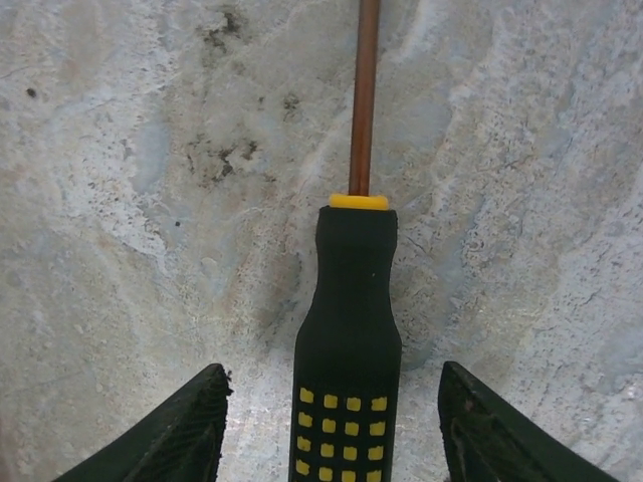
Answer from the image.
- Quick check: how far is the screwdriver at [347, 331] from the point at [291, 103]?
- 5.8 centimeters
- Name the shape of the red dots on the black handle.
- The dots are yellow, not red; they're squarish
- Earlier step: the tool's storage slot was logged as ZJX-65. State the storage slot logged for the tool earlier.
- ZJX-65
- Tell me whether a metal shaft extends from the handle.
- Yes, a thin brownish metal shaft extends from the handle.
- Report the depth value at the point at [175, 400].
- 7.3 centimeters
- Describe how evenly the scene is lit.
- Fairly even, soft lighting
